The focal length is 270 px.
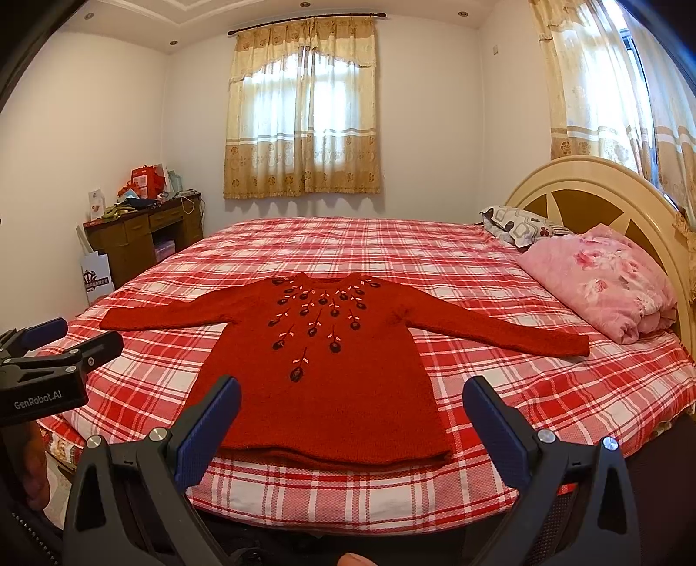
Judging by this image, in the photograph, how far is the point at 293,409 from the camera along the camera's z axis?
32.0 centimetres

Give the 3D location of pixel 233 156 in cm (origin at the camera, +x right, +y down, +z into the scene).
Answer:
(-111.5, -136.4, 210.8)

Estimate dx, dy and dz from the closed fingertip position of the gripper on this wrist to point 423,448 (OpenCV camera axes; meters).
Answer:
(0.078, 0.125, 0.123)

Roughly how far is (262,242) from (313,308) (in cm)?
62.7

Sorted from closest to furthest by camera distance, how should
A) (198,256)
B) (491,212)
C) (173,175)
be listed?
(198,256) < (491,212) < (173,175)

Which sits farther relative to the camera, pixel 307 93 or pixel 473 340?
pixel 307 93

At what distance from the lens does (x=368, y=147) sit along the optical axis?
2056 mm

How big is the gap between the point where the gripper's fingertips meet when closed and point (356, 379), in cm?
25.5

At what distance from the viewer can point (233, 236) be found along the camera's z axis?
1.189m

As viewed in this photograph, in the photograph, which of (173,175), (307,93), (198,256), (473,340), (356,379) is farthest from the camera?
(173,175)

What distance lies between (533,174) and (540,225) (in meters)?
0.574

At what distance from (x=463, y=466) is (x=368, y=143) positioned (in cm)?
237.4

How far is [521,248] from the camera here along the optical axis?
1.003 metres

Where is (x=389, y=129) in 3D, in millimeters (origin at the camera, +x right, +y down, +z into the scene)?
(342, -1506, 2013)

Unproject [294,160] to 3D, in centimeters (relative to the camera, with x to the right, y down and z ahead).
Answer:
(-49.7, -122.8, 210.4)

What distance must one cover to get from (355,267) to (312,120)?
1.908 metres

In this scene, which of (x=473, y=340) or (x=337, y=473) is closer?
(x=337, y=473)

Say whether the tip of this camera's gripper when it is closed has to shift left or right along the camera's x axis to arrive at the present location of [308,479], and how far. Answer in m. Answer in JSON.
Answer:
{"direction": "left", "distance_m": 0.048}

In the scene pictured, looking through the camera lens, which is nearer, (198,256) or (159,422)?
(159,422)

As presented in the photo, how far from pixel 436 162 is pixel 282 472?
2.501 meters

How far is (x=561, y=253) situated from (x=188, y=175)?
10.137 ft

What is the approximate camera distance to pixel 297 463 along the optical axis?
260 millimetres

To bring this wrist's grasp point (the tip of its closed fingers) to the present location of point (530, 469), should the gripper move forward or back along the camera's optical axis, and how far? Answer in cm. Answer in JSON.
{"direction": "back", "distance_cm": 7.3}

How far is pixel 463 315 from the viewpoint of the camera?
535 mm

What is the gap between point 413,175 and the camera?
7.157 feet

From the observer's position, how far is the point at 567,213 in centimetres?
98.5

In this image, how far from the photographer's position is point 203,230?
8.149 ft
